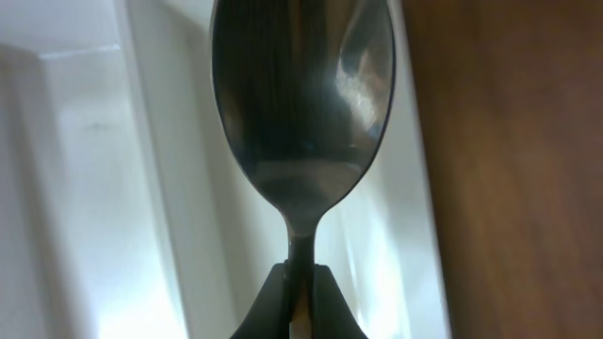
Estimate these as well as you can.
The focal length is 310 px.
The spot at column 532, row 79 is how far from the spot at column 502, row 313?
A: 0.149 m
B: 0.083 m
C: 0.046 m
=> A
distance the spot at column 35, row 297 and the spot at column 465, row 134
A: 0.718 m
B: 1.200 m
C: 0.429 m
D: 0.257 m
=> D
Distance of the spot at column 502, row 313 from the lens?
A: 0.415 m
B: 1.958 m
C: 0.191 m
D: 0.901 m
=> C
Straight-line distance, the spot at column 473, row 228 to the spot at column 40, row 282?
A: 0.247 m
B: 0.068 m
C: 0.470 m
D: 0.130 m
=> A
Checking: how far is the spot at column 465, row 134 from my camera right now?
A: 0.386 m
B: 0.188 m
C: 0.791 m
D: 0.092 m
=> B
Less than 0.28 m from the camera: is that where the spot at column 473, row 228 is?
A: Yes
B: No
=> A
